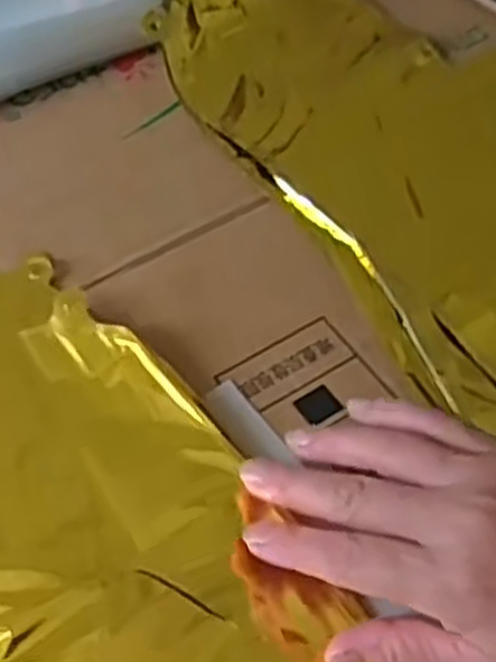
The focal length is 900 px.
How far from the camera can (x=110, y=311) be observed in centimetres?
42.6

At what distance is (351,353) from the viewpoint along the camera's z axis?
437 millimetres

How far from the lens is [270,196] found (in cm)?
48.6

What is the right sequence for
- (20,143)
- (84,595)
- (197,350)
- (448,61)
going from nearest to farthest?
1. (84,595)
2. (197,350)
3. (20,143)
4. (448,61)

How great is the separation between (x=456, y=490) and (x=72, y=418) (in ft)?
0.534

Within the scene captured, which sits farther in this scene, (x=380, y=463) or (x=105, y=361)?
(x=105, y=361)

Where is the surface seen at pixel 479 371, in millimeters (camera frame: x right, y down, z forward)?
(106, 20, 435)

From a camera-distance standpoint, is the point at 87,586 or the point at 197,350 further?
the point at 197,350

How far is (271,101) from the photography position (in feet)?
1.702

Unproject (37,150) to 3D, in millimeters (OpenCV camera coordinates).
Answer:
(-116, -99, 492)

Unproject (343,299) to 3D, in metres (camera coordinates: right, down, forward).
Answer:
(0.045, -0.014, 0.452)

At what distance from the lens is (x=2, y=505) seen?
1.189 feet

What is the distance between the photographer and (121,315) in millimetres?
425

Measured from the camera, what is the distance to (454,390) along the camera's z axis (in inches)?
16.85

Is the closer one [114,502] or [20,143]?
[114,502]

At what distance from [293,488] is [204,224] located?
0.172 meters

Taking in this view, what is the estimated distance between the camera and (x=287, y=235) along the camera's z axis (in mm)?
469

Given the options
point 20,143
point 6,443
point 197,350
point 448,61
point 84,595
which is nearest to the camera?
point 84,595

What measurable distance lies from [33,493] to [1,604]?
0.049 meters

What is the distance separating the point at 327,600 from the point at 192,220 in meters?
0.212

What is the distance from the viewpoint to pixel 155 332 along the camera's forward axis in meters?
0.420

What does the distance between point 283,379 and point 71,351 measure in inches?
3.93

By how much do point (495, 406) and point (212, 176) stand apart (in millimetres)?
188
